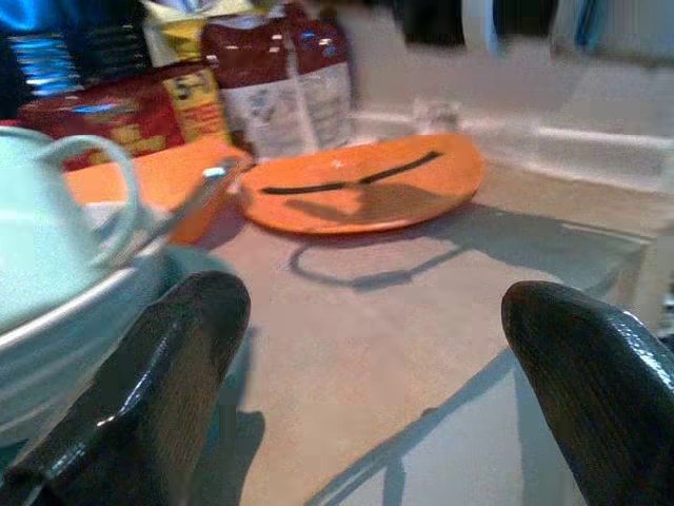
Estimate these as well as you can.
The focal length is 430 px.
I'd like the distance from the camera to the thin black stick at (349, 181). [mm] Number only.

425

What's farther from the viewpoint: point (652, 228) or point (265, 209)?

point (265, 209)

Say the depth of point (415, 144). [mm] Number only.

472

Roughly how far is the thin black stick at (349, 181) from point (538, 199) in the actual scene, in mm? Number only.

175

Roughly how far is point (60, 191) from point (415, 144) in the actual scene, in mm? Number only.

363

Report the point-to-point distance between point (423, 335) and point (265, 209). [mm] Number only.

209

